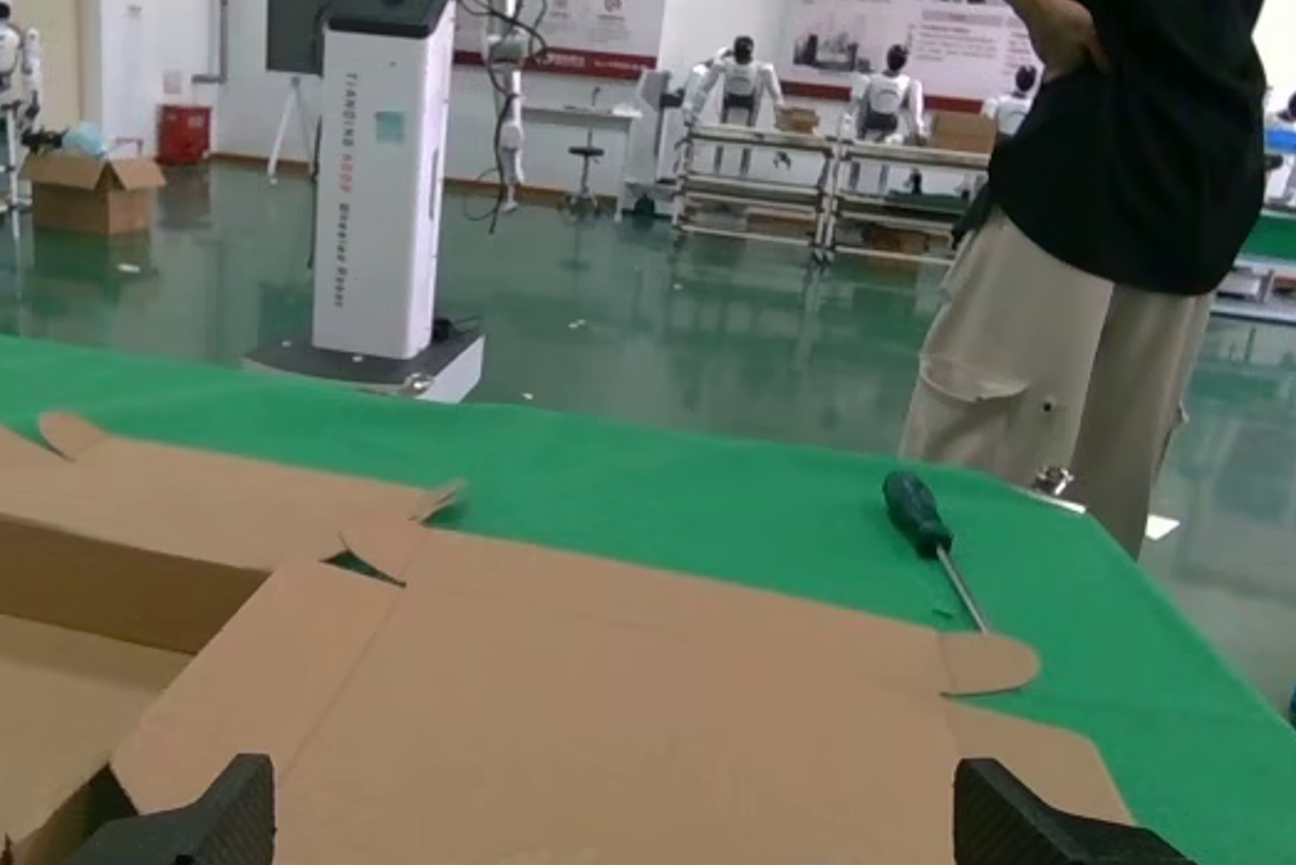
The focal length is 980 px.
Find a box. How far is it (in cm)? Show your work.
Pixel: (97, 197)
Edges: (36, 191), (155, 199)
Span in pixels = sqrt((155 - 36)^2 + (199 - 191)^2) = 119 px
Actual span: about 62.3 cm
Depth = focal length * actual span / span in pixels = 980 * 62.3 / 119 = 513.1 cm
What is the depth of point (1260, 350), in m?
4.922
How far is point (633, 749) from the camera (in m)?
0.348
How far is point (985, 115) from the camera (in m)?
6.066
